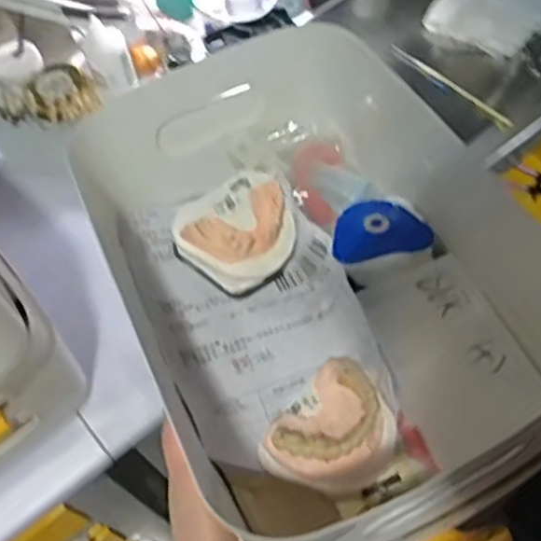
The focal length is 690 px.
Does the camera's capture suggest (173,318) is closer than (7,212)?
Yes

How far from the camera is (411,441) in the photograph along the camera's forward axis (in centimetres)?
39.0

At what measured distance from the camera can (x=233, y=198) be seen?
46.5 cm

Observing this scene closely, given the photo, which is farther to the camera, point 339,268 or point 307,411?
point 339,268

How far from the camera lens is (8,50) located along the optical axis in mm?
795

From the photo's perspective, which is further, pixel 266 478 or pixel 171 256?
pixel 171 256

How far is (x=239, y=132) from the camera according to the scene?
0.49 meters

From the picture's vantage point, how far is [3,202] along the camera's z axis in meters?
0.76

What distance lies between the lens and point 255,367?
17.10 inches

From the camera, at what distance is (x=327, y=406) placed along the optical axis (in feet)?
1.32

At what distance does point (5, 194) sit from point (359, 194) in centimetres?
45.2

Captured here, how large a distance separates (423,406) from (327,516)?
0.270 feet

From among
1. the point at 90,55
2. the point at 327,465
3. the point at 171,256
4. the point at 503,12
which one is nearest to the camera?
the point at 327,465

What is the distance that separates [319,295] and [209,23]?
0.51 metres

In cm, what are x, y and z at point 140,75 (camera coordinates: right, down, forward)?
(-14.9, -22.4, 80.1)

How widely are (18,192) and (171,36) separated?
26.0 centimetres

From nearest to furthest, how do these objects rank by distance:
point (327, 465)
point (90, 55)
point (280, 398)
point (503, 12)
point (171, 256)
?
point (327, 465) < point (280, 398) < point (171, 256) < point (90, 55) < point (503, 12)

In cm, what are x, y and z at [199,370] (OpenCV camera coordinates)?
(-4.5, 6.3, 43.0)

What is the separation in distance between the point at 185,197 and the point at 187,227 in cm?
6.7

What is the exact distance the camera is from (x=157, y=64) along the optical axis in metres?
0.80

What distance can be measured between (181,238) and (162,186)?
70 millimetres

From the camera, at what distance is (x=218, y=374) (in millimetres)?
430

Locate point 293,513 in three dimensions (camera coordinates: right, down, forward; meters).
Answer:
(0.013, 0.136, 0.383)
